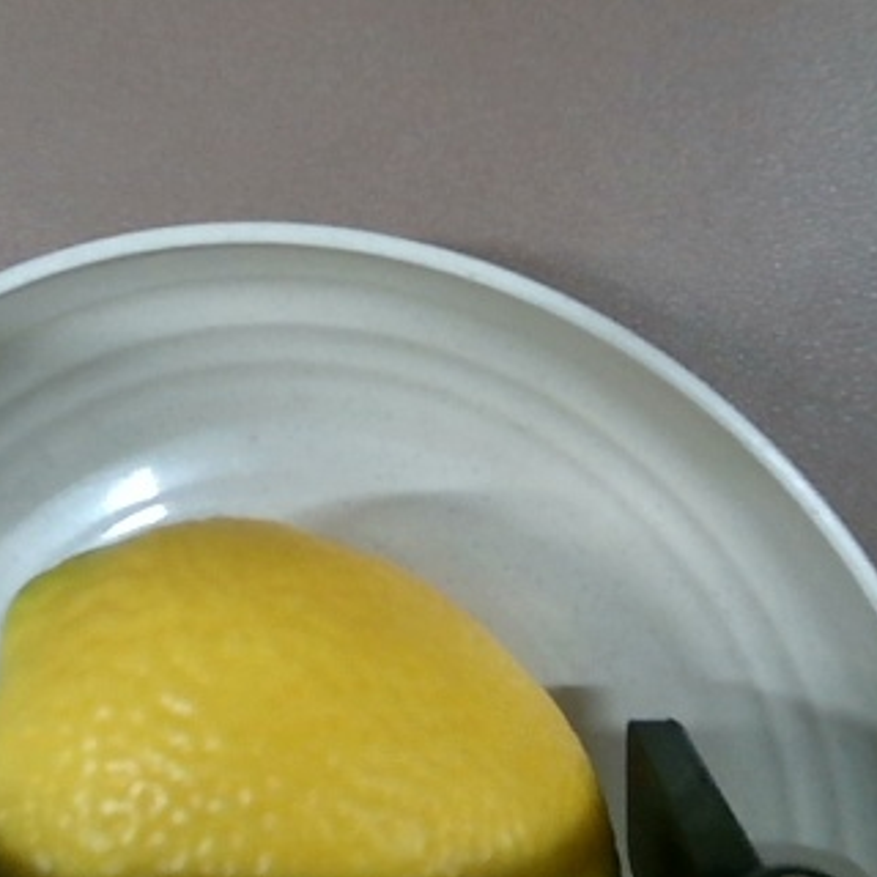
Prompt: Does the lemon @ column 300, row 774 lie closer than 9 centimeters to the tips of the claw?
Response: yes

